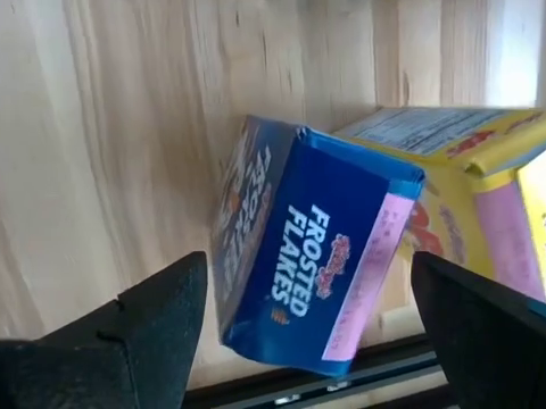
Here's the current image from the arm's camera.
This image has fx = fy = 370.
<question>Quick one: the spot at pixel (526, 60) or the spot at pixel (381, 125), which is farther out from the camera? Reply in plain English.</question>
<answer>Between the spot at pixel (381, 125) and the spot at pixel (526, 60), the object deeper in the scene is the spot at pixel (526, 60).</answer>
<question>What's the spatial distance between the yellow box at (502, 205) and the blue cereal box at (303, 273)? Reply in plain English.</question>
<answer>From the yellow box at (502, 205) to the blue cereal box at (303, 273) it is 6 cm.</answer>
<question>For the yellow box at (502, 205) and the spot at pixel (410, 368), which is farther from the camera? Reply in plain English.</question>
<answer>Of the yellow box at (502, 205) and the spot at pixel (410, 368), the one farther from the camera is the spot at pixel (410, 368).</answer>
<question>Quick one: how much further out is the spot at pixel (106, 155) than the blue cereal box at (303, 273)? Reply in plain English.</question>
<answer>How much farther the spot at pixel (106, 155) is than the blue cereal box at (303, 273) from the camera: 10 cm.</answer>
<question>How much distance separates the camera from the spot at pixel (72, 64)? Reply in plain English.</question>
<answer>Measured from the camera, the spot at pixel (72, 64) is 19 cm away.</answer>
<question>Would the spot at pixel (329, 259) be more than 5.8 cm from the camera in this shot? Answer yes or no.</question>
<answer>Yes.</answer>
